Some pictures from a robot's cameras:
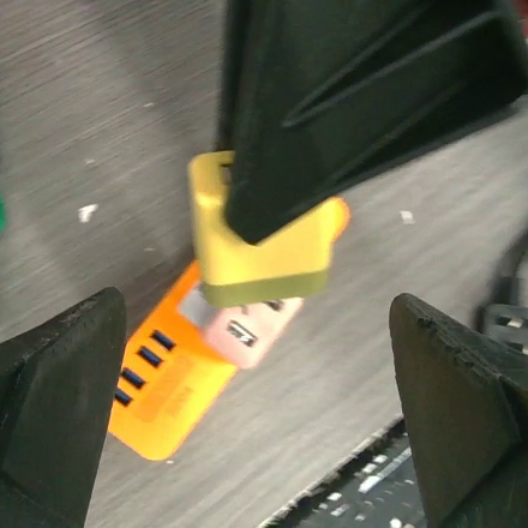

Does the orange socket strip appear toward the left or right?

left

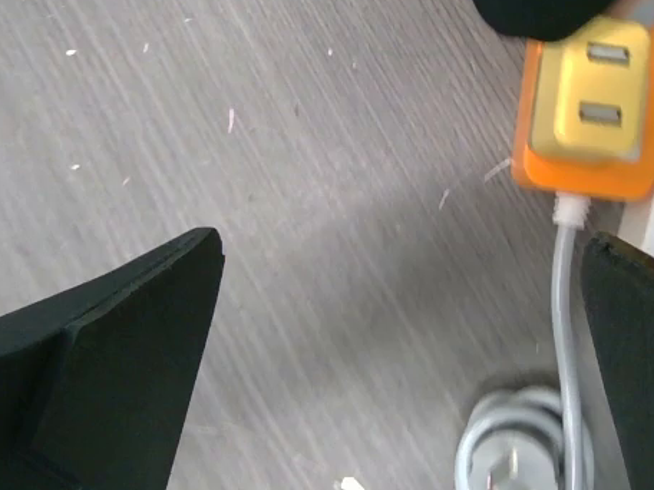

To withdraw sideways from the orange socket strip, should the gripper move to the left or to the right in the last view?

left

